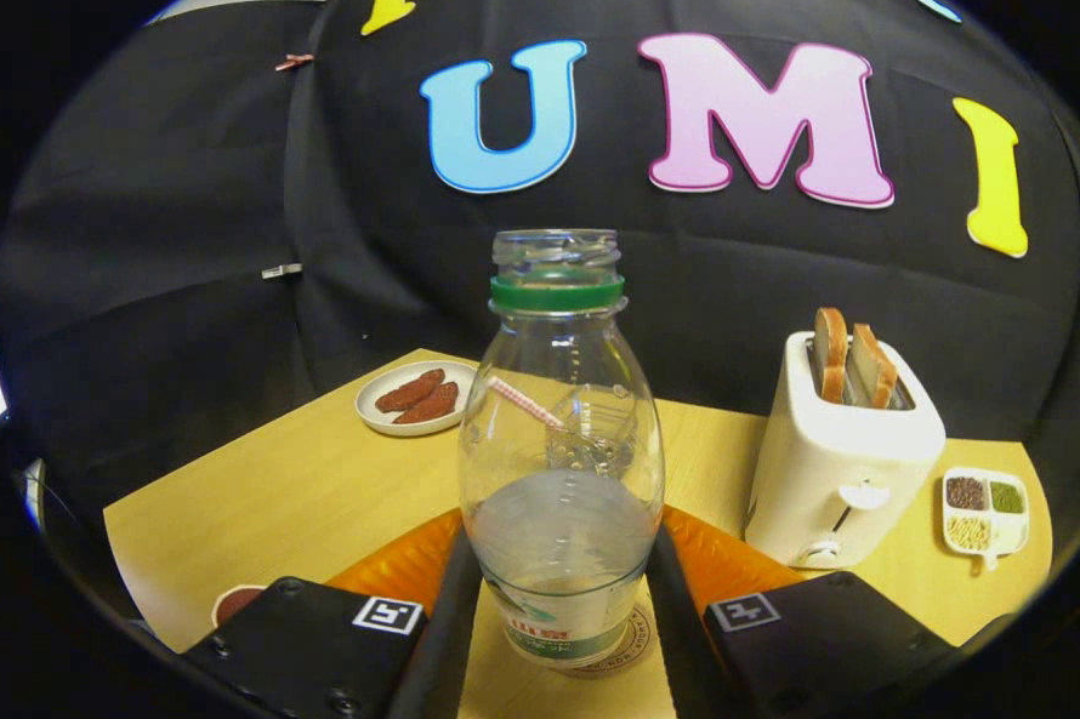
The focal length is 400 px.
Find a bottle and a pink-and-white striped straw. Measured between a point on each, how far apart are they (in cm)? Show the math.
Bottle: at (558, 431), depth ≈ 8.7 cm
Pink-and-white striped straw: at (499, 384), depth ≈ 9.1 cm
Offset across the image ≈ 1.8 cm
Depth offset = 9.1 − 8.7 = 0.4 cm
Straight-line distance = √(offset across the image² + depth offset²) = √(1.8² + 0.4²) = 1.8 cm
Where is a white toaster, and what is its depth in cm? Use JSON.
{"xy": [850, 455], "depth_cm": 19.0}
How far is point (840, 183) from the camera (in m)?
0.385
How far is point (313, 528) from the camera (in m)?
0.311
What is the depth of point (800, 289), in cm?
46.5
